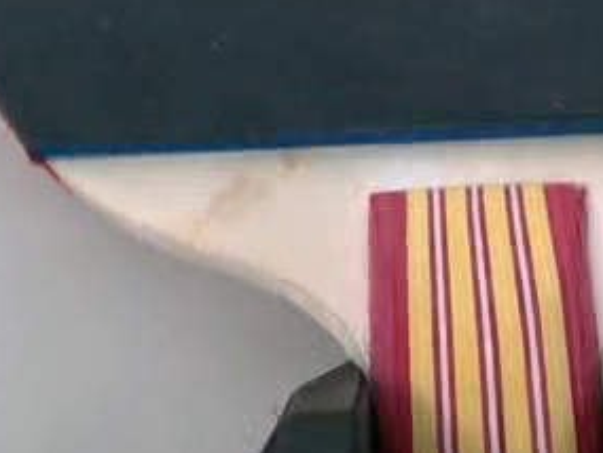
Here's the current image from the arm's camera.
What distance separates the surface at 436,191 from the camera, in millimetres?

Somewhere near 95 mm.

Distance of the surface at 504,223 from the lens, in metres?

About 0.092 m from the camera.

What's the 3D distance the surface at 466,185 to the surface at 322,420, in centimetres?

Estimated: 3.9 cm.

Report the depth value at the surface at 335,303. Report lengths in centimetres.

Depth: 9.4 cm.

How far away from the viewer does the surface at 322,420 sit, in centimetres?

I'd estimate 7.2 cm.

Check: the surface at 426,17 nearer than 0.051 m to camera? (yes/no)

No

